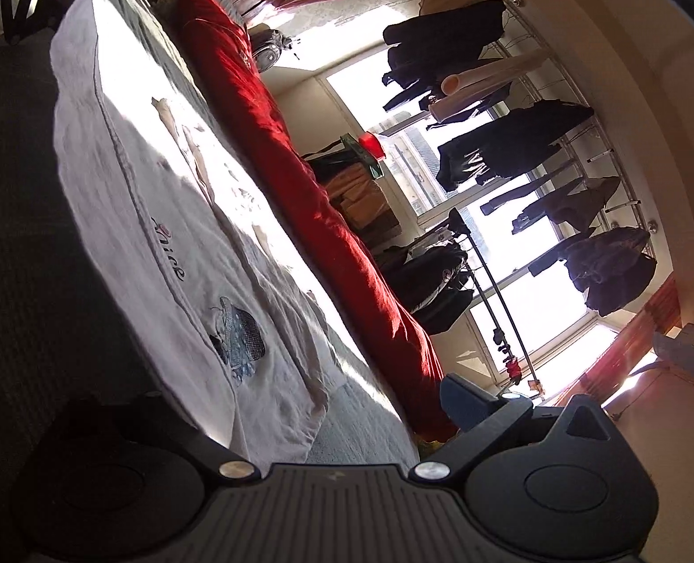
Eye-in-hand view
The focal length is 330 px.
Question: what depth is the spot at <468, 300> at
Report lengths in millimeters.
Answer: 2222 mm or so.

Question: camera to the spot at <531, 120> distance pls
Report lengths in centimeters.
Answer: 165.0 cm, roughly.

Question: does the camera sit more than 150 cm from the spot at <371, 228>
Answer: Yep

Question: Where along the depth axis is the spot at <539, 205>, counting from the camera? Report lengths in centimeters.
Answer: About 196.8 cm.

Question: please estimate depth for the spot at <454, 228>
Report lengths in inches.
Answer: Approximately 76.2 in.

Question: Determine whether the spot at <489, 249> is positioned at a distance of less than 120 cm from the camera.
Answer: Nope

